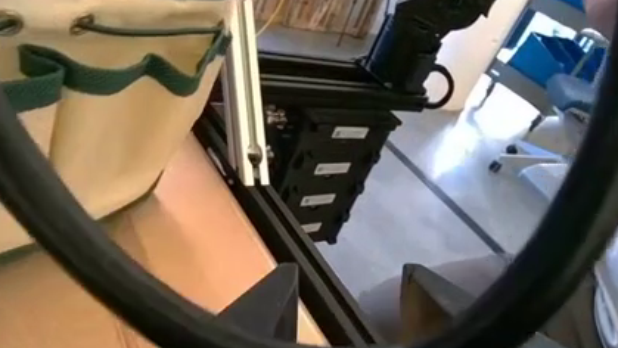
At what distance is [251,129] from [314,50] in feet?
9.309

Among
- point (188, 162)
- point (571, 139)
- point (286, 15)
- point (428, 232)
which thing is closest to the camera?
point (188, 162)

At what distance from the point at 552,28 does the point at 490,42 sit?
587 mm

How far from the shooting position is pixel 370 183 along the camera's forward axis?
2044 mm

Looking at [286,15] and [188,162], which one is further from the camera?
[286,15]

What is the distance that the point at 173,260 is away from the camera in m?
0.244

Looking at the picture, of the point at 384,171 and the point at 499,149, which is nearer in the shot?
the point at 384,171

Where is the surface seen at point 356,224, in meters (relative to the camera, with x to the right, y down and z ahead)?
(0.173, 0.189, 1.759)

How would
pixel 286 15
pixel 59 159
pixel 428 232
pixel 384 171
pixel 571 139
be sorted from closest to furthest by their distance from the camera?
pixel 59 159
pixel 428 232
pixel 384 171
pixel 571 139
pixel 286 15

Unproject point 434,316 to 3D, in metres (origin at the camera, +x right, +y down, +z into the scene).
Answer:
(0.022, 0.025, 0.081)

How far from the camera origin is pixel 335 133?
1.540 ft

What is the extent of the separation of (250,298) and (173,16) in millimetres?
137

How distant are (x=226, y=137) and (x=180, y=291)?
135 mm

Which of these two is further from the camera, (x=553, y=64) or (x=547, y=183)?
(x=553, y=64)

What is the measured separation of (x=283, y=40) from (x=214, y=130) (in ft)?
9.183

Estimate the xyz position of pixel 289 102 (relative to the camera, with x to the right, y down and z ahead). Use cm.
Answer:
(-1.7, -6.3, 43.0)

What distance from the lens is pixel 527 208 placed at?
93.51 inches

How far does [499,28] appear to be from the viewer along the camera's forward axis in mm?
2994

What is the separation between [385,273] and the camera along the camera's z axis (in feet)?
5.181

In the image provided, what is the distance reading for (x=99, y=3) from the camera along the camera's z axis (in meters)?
0.156

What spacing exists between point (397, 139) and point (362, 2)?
1408 mm

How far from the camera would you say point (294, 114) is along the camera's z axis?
0.441m

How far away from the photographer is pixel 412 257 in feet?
5.621
